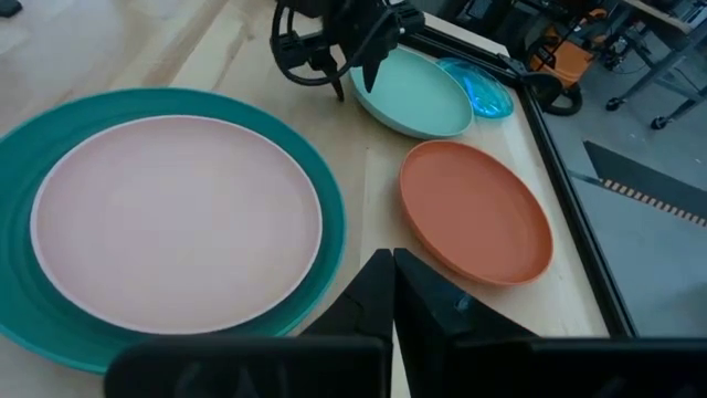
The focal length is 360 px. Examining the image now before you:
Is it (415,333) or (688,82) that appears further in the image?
(688,82)

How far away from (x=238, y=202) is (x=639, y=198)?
9.349 feet

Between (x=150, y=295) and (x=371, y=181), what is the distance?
0.795 ft

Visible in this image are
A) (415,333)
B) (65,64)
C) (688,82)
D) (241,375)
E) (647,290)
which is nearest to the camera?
(241,375)

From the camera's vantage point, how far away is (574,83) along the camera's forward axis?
298.7cm

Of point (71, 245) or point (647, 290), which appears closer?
point (71, 245)

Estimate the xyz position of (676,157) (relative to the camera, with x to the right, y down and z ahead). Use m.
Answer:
(2.675, -0.362, 2.977)

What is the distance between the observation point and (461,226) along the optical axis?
0.402 metres

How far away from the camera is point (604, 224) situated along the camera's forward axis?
2039 mm

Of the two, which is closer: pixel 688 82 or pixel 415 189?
pixel 415 189

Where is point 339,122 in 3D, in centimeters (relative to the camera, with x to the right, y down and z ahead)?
(-1.7, -9.8, 45.0)

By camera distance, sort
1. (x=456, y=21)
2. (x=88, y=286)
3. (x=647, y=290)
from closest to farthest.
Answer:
1. (x=88, y=286)
2. (x=647, y=290)
3. (x=456, y=21)

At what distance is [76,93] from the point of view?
0.339 meters

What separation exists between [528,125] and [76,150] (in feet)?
2.054

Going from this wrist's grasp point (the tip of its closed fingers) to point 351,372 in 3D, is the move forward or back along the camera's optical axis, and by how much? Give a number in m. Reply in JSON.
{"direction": "back", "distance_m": 0.072}

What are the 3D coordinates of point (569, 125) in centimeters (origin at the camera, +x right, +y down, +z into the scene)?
(159.0, -55.8, 265.6)

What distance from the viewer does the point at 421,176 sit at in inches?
16.58

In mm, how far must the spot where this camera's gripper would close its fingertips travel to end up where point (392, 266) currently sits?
17

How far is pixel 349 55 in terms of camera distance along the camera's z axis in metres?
0.394

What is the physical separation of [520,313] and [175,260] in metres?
0.327

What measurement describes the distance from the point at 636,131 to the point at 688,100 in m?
0.720

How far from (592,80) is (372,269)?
416.1 centimetres

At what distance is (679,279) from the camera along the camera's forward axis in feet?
6.506

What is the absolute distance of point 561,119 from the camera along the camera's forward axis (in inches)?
104.87

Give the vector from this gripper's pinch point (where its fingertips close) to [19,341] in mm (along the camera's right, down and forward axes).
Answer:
(-174, 50, 67)

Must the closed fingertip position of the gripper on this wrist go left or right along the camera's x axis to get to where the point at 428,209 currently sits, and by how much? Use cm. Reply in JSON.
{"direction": "right", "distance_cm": 7.1}

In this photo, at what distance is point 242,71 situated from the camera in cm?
44.1
